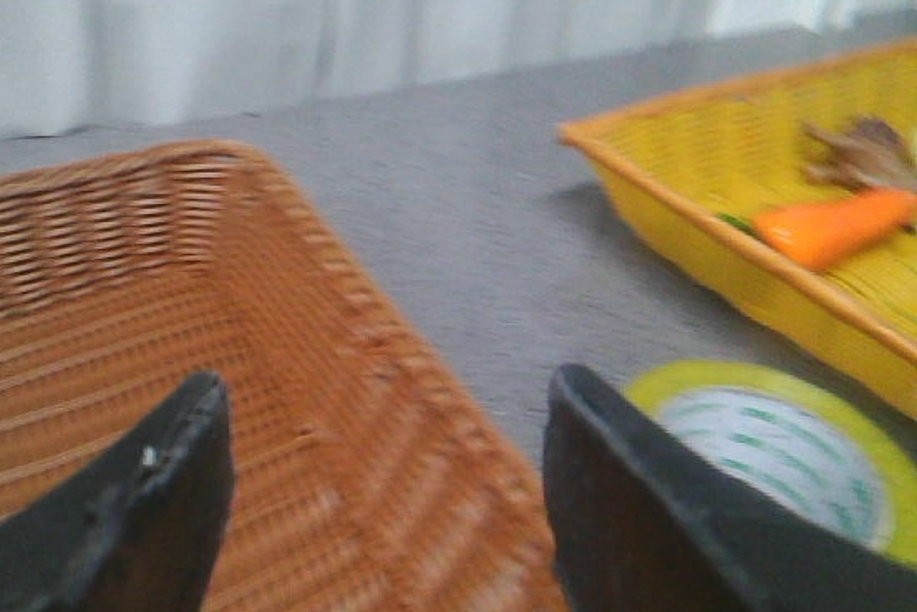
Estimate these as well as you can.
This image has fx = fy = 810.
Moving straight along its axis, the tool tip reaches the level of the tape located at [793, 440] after 16.3 cm.
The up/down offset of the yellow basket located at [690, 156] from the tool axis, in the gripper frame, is 6.0 cm down.
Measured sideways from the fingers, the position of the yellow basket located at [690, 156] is 19.0 cm to the right.
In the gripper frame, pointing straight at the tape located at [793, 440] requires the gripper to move down.
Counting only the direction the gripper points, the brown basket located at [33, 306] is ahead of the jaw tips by 25.8 cm.
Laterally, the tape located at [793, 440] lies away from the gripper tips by 15.5 cm to the right.
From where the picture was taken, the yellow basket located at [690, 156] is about 50.0 cm away.
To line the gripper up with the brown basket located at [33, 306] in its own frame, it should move 16.4 cm to the left and 9.7 cm down.
